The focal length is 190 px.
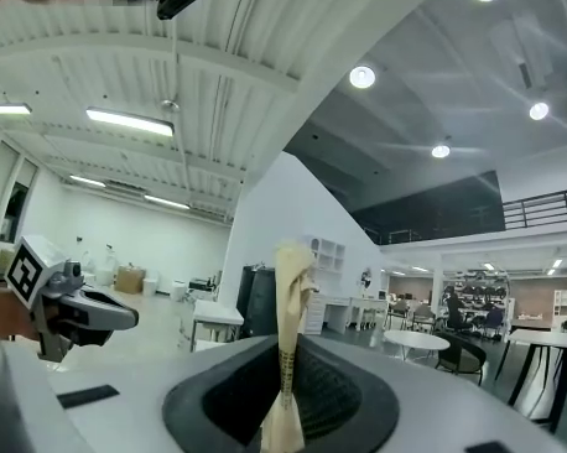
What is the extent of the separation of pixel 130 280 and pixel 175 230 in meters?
1.943

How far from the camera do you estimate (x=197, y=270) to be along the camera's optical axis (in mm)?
5302

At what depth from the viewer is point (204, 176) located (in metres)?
3.648

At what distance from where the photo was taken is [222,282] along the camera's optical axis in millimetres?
2409

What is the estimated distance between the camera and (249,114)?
198.1 centimetres

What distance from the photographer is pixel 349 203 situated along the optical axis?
9405 mm

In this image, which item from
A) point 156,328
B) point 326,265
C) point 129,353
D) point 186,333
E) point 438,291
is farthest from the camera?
point 438,291

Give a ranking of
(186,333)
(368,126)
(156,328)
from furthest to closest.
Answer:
1. (368,126)
2. (156,328)
3. (186,333)

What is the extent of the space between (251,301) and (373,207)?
7793 millimetres

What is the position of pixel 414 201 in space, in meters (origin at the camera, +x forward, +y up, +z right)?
(6.899, 1.159, 5.467)

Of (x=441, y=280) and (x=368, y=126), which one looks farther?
(x=368, y=126)

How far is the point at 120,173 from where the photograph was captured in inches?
152.53

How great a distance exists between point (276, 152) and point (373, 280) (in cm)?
436.3

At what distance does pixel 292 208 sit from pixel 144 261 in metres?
4.681

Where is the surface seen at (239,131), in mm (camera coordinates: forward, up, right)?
(2284, 1232, -567)

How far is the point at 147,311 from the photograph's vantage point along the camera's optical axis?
326.9 centimetres

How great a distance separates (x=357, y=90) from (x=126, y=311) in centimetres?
638.6

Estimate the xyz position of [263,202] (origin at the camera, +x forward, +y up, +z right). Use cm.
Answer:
(343.4, 44.8, -37.6)

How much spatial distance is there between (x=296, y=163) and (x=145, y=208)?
466.1 centimetres

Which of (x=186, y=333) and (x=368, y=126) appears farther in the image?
(x=368, y=126)

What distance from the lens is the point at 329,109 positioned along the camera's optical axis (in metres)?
5.393

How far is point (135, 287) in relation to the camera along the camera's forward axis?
431.1 centimetres

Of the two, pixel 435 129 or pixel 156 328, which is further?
pixel 435 129
